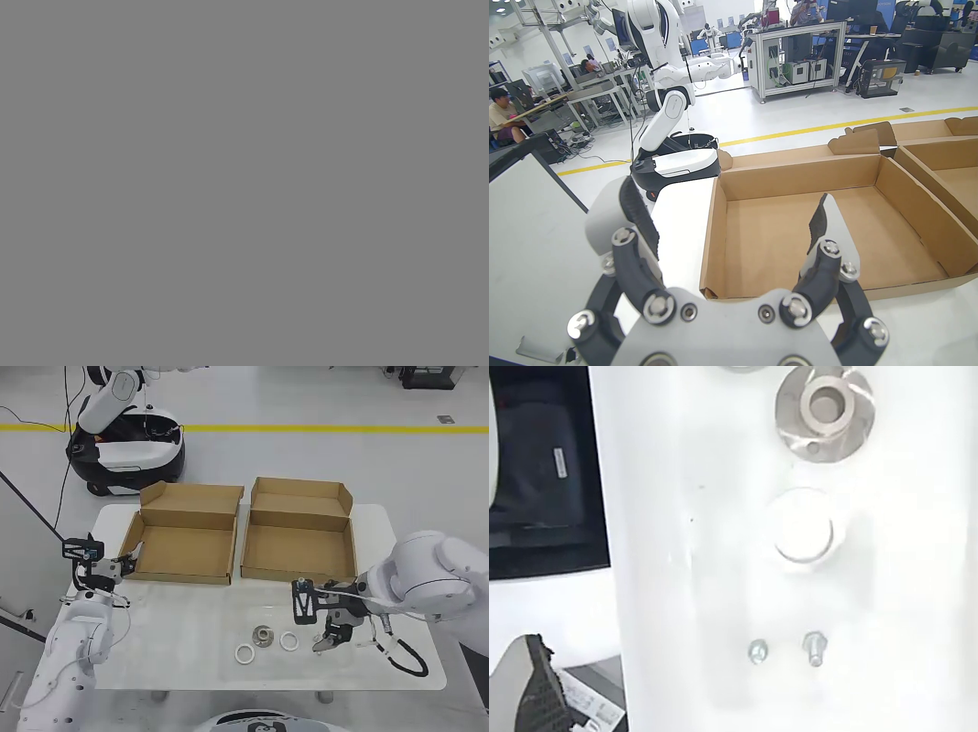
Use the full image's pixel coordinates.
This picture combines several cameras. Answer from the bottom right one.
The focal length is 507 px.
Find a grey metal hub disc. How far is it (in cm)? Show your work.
Location: (827, 408)
Edge pixels: (774, 410), (875, 410)
Span in the image = 875 - 774 = 101 px
Real span ≈ 5.6 cm
Depth = focal length · real span / span in the image = 507 · 5.6 / 101 = 28.1 cm
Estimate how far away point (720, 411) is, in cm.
28.6
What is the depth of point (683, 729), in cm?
32.5
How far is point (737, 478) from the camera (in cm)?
29.3
